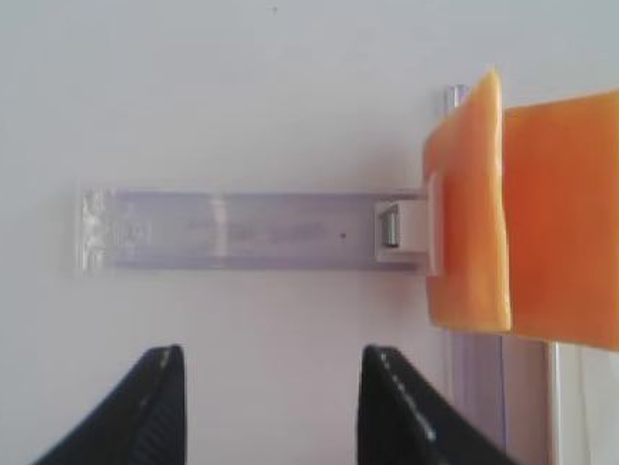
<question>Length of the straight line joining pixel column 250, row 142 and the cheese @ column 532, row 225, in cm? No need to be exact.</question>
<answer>13 cm.</answer>
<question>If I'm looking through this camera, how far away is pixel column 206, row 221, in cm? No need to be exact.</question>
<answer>32 cm.</answer>
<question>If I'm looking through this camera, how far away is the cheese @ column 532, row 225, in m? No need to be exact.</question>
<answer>0.27 m.</answer>
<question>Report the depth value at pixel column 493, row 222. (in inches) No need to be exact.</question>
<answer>9 in.</answer>
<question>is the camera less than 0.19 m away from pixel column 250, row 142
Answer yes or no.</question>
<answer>No.</answer>
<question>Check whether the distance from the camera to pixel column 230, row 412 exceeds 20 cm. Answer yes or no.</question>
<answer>Yes.</answer>
